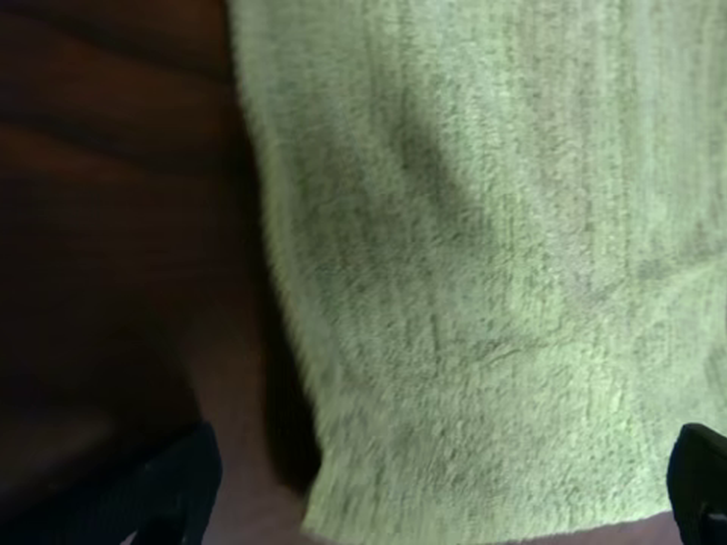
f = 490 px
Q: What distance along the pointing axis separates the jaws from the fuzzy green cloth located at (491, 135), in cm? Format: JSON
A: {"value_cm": 8.9}
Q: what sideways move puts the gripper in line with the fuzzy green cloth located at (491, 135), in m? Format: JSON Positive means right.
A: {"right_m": 0.017}
